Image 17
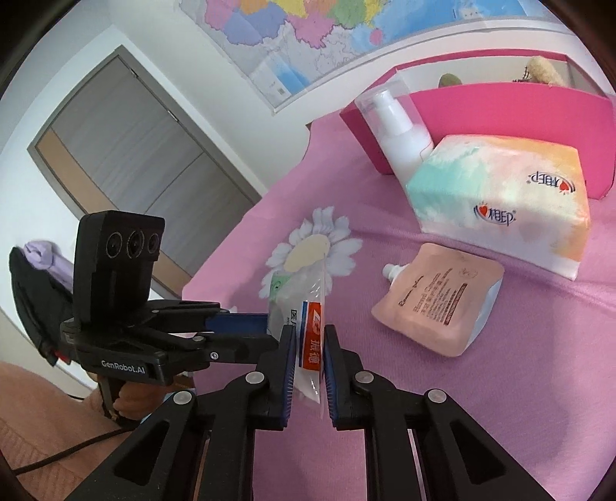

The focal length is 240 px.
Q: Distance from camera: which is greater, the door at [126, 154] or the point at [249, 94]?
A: The farther one is the door at [126, 154].
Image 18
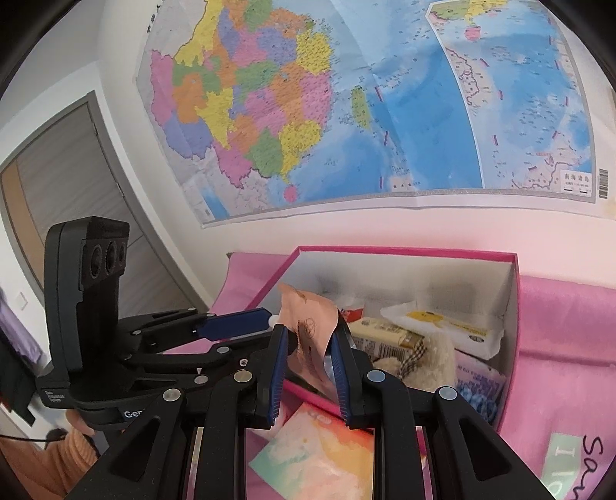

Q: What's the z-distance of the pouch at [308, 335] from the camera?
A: That's 11.8 cm.
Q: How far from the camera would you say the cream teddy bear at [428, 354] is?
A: Close to 14.1 cm.
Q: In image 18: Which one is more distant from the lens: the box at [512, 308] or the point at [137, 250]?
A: The point at [137, 250] is more distant.
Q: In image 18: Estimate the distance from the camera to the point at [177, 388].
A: I'd estimate 6.6 cm.
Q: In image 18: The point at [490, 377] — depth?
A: 13.0 cm, roughly.
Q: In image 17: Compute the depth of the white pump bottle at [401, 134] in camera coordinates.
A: That's 15.2 cm.
